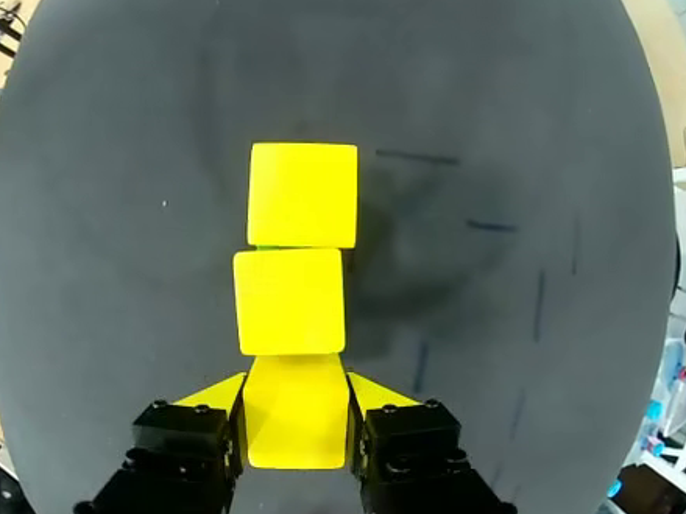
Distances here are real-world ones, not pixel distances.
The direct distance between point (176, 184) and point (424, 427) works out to 0.176 meters.
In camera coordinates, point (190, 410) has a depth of 0.068 meters.
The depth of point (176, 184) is 0.172 meters.
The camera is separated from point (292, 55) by 0.174 meters.
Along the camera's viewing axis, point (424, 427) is 0.068 meters out.
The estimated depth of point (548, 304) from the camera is 0.193 meters.
